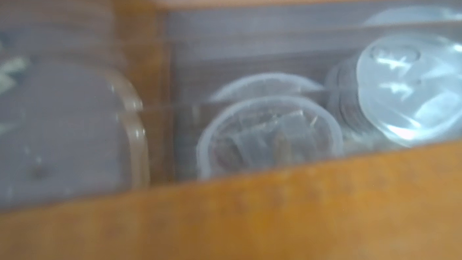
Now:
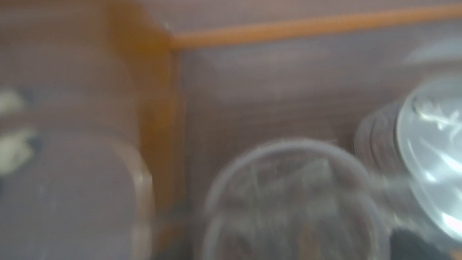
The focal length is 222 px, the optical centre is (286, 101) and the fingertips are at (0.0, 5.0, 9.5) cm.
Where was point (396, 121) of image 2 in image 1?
[357, 62]
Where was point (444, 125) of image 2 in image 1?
[394, 66]
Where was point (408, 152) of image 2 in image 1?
[364, 83]
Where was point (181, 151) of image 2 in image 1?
[168, 91]
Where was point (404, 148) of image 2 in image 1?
[361, 80]
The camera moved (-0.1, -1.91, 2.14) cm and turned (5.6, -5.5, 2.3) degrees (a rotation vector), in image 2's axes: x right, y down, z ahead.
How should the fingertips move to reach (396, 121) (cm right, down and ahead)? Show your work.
In image 1: (357, 62)
Lens distortion: small, but non-square pixels can throw off triangulation
Depth by eye: about 9.8 cm
Right of the camera = (x - centre x) * depth / focal length = (396 - 286) * 9.8 / 222 = 4.9 cm
Down from the camera = (y - centre y) * depth / focal length = (121 - 101) * 9.8 / 222 = 0.9 cm
Offset = (right, down, depth) - fingertips = (4.9, 0.9, 9.8) - (0.0, 5.0, 9.5) = (4.9, -4.1, 0.3) cm
Between the fingers? no
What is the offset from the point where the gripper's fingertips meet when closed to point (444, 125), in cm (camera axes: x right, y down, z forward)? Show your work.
In image 1: (394, 66)
Lens distortion: small, but non-square pixels can throw off triangulation
Depth by eye: about 9.9 cm
Right of the camera = (x - centre x) * depth / focal length = (444 - 286) * 9.9 / 222 = 7.0 cm
Down from the camera = (y - centre y) * depth / focal length = (125 - 101) * 9.9 / 222 = 1.1 cm
Offset = (right, down, depth) - fingertips = (7.0, 1.1, 9.9) - (0.0, 5.0, 9.5) = (7.0, -3.9, 0.4) cm
Between the fingers? no
